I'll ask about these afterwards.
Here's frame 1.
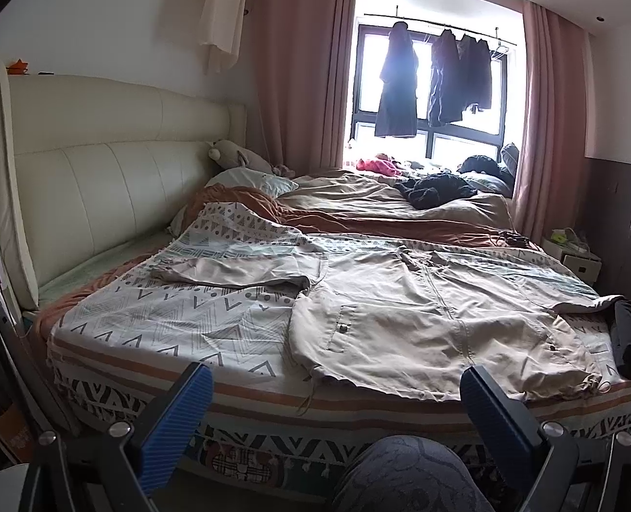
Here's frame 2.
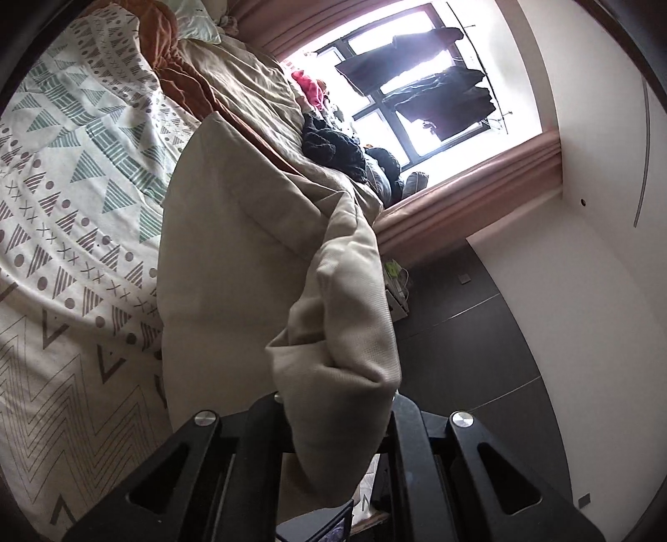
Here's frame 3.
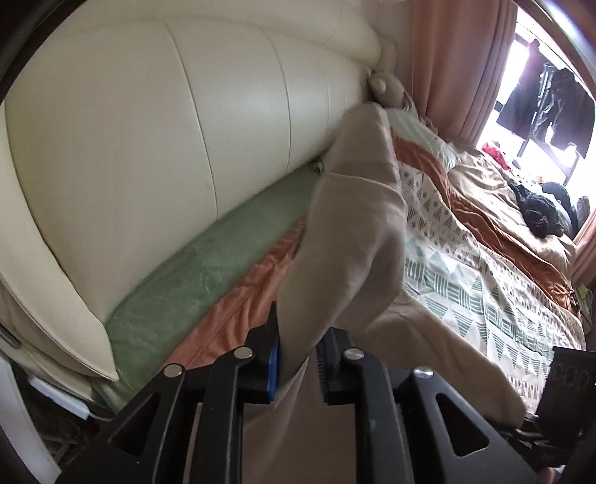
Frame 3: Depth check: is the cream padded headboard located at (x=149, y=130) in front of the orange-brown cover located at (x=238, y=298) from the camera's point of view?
yes

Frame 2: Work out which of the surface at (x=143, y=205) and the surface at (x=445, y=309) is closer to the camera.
surface at (x=143, y=205)

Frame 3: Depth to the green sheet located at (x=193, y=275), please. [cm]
36.7

